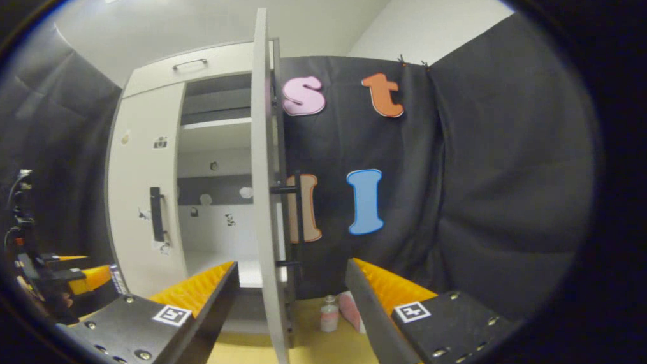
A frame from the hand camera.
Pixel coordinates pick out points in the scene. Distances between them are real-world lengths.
the point at [319, 218] ↔ the point at [176, 248] distance: 54.5 centimetres.
d(the point at [345, 217], the point at [334, 167]): 22.6 centimetres.
the point at [345, 217] depth: 81.0 centimetres.
camera depth of the point at [334, 167]: 80.2 centimetres.
